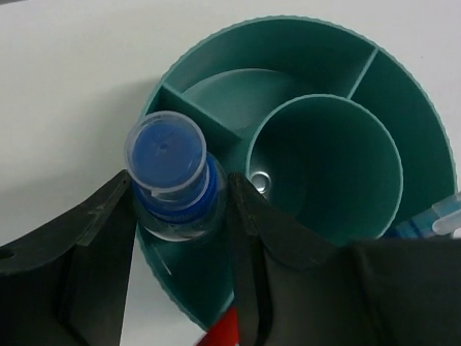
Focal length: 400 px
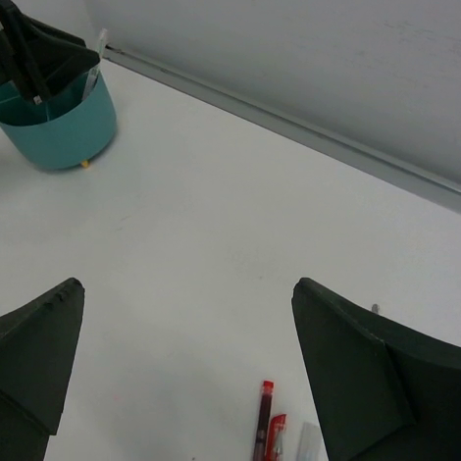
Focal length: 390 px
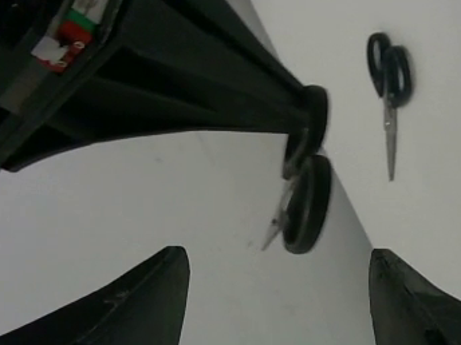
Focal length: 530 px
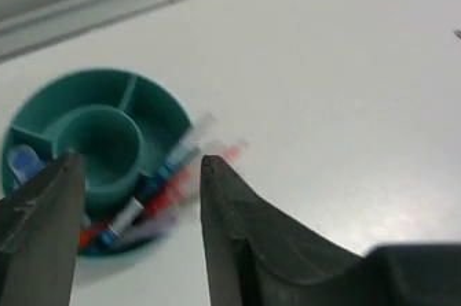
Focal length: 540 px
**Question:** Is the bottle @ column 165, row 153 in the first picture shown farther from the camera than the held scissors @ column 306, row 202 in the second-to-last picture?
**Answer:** no

